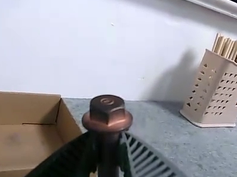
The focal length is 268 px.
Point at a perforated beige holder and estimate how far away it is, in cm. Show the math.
Position in the image: (223, 90)
Endpoints: (207, 126), (234, 62)
Size in the image = √((234 - 207)² + (126 - 62)²) = 69 px
True size ≈ 15.3 cm
Distance from the camera = focal length × true size / size in the image = 268 × 15.3 / 69 = 59.4 cm
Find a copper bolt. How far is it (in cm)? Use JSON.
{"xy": [107, 117], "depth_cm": 12.2}
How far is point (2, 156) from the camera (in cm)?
32.0
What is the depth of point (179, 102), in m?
0.692
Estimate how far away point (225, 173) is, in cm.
44.2
